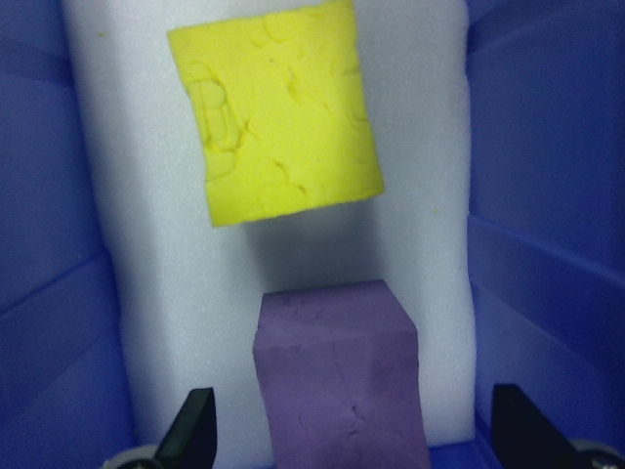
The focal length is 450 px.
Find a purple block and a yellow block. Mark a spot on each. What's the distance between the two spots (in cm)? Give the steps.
Purple block: at (337, 375), depth ≈ 16.1 cm
Yellow block: at (284, 121), depth ≈ 14.3 cm
Difference across the image ≈ 8.8 cm
Depth difference = 16.1 - 14.3 = 1.8 cm
Distance = sqrt(difference across the image^2 + depth difference^2) = sqrt(8.8^2 + 1.8^2) = 9.0 cm
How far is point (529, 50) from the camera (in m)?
0.153
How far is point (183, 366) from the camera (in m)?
0.217
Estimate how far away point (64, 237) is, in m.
0.177
